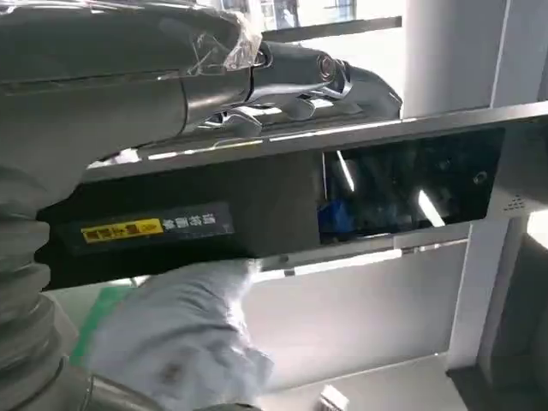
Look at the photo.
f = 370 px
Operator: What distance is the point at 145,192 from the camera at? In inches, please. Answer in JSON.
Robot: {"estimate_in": 17.2}
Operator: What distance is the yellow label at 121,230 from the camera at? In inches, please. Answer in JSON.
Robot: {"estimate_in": 18.3}
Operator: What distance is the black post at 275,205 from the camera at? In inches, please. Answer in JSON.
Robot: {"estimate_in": 17.8}
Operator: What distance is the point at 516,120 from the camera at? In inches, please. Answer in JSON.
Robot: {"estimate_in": 15.5}
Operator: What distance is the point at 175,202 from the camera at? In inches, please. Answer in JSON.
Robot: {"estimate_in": 17.5}
